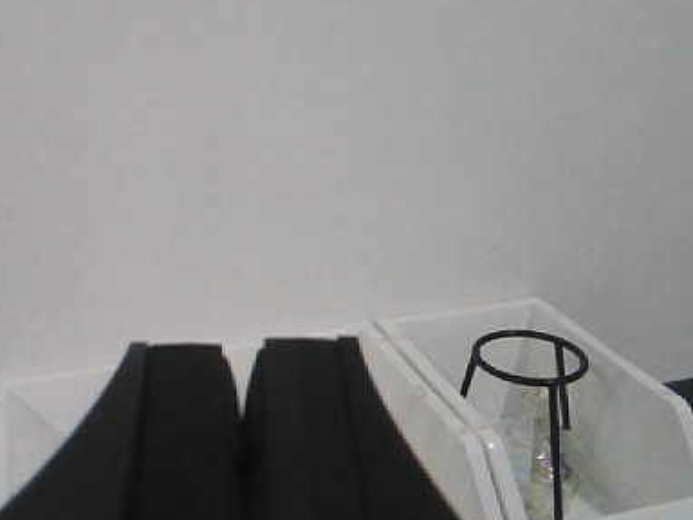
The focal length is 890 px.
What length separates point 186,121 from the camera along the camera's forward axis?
653 millimetres

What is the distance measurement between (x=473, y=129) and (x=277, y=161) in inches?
6.74

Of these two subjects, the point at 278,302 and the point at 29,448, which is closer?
the point at 29,448

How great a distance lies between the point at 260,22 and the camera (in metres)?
0.648

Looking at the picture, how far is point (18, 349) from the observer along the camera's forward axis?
26.18 inches

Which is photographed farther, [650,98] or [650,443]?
[650,98]

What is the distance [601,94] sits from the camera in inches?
30.68

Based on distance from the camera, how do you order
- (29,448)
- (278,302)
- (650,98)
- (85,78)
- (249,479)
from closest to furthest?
(249,479) → (85,78) → (29,448) → (278,302) → (650,98)

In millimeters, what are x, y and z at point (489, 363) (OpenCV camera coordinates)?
(111, 81, 729)

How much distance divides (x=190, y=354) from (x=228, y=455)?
0.023 meters

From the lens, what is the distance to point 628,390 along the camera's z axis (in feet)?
2.305

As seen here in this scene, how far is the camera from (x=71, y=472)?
8.7cm

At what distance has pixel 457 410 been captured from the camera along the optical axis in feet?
2.117

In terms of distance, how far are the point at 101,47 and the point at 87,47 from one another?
1.0 centimetres

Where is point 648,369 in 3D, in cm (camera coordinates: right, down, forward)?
(28.7, 10.3, 90.9)

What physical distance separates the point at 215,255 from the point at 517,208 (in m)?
0.268

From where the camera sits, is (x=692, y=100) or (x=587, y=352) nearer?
(x=587, y=352)

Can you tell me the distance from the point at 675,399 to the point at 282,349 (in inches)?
23.90

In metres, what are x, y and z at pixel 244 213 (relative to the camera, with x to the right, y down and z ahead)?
(-0.081, -0.036, 0.697)

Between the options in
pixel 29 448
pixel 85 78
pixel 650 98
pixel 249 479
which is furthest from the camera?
pixel 650 98

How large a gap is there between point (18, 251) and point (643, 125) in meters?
0.540

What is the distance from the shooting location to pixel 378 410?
0.353 ft

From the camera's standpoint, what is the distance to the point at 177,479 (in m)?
0.091
